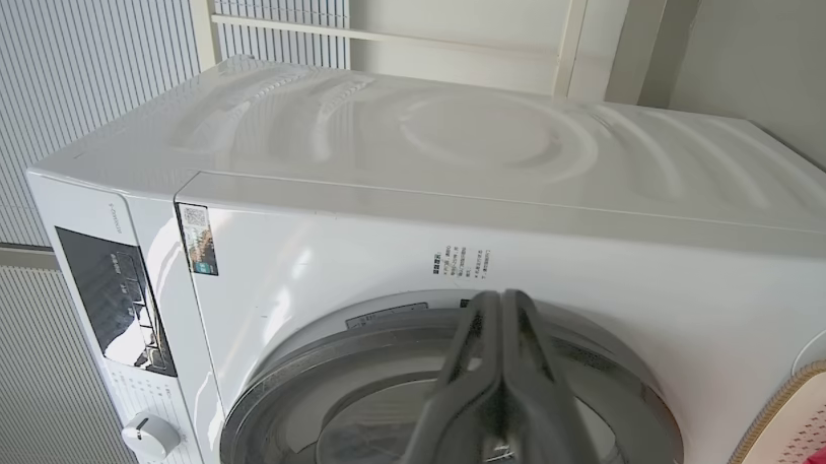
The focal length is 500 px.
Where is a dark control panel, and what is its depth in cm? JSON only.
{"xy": [117, 296], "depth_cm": 45.7}
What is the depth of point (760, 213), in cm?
48.5
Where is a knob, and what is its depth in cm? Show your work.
Location: (150, 435)
Edge pixels: (133, 418), (168, 453)
Span in the image = √((168 - 133)² + (453 - 418)²) = 49 px
True span ≈ 5.5 cm
Distance from the camera = focal length · true span / span in the image = 500 · 5.5 / 49 = 56.1 cm
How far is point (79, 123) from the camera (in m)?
1.300
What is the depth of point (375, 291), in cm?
44.2
